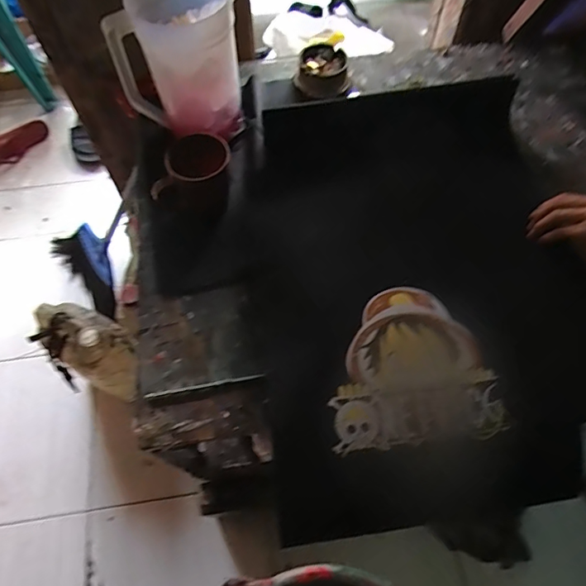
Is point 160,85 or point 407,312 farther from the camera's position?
point 160,85

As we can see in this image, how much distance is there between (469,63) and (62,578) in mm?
1341

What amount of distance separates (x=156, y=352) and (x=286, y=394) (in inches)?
6.86

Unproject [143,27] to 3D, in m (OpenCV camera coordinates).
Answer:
(-0.189, -0.337, 0.595)

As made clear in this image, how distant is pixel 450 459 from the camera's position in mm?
980

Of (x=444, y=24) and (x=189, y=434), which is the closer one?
(x=189, y=434)

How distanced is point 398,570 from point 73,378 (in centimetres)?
83.3

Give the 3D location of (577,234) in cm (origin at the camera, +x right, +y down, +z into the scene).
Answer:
(35.3, -7.3, 57.8)

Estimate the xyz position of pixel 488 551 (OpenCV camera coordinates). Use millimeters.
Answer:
(418, 553, 1007)

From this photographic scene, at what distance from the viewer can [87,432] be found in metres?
1.135

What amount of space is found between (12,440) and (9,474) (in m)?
0.077

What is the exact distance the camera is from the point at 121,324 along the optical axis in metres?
1.034

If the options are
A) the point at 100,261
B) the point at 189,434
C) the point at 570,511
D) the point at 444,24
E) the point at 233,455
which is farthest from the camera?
the point at 100,261

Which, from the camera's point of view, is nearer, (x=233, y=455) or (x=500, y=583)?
(x=233, y=455)

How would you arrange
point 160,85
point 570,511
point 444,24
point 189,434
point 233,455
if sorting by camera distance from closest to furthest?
point 189,434
point 160,85
point 233,455
point 444,24
point 570,511

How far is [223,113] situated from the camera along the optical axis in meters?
0.707

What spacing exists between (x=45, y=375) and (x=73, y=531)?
375mm

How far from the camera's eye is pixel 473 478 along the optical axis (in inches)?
38.29

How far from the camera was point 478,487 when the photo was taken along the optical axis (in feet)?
3.206

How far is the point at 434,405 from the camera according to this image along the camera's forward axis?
1.737 feet

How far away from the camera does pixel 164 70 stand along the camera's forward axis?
0.649m

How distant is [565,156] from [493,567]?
33.18 inches

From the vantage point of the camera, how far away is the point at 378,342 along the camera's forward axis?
1.848ft
